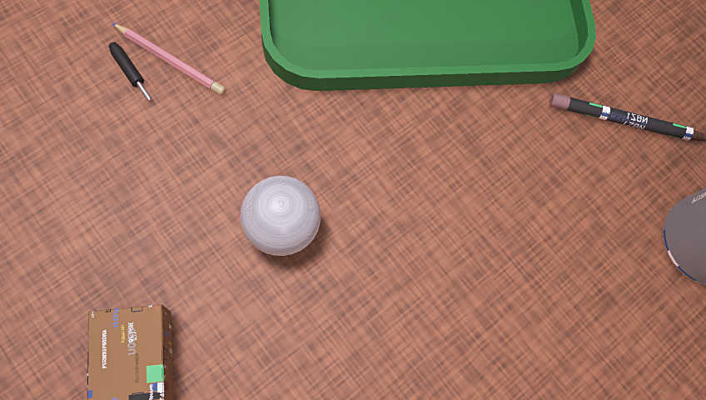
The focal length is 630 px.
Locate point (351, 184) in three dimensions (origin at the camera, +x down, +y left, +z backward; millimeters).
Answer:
(-12, 1, -489)

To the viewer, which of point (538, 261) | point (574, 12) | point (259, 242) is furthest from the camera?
point (574, 12)

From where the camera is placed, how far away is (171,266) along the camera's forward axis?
456mm

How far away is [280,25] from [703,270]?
382 millimetres

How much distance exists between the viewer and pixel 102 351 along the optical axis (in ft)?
1.308

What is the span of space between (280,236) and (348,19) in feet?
0.698

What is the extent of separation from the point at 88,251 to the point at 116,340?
8.4 centimetres

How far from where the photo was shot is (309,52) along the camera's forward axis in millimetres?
518

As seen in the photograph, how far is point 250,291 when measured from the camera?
45.6 centimetres

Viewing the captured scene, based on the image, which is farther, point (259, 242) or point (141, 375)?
point (259, 242)

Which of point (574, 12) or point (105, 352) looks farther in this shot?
point (574, 12)

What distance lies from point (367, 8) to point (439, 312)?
262mm

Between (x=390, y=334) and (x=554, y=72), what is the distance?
0.831 ft

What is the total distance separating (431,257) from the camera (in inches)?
18.82

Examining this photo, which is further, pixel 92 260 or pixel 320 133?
pixel 320 133

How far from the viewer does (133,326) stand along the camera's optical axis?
15.95 inches

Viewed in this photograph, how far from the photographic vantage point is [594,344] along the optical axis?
471 millimetres

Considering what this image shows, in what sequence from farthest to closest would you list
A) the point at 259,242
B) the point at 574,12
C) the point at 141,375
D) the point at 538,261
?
the point at 574,12 → the point at 538,261 → the point at 259,242 → the point at 141,375

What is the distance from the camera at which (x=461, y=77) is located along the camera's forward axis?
1.676 feet

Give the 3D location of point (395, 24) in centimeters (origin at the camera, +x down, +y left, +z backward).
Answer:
(-14.9, -3.6, -53.4)

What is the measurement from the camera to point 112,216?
0.463 m

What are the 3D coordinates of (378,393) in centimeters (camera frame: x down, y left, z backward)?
(13.7, -1.8, -44.4)

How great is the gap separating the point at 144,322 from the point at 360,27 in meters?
0.292
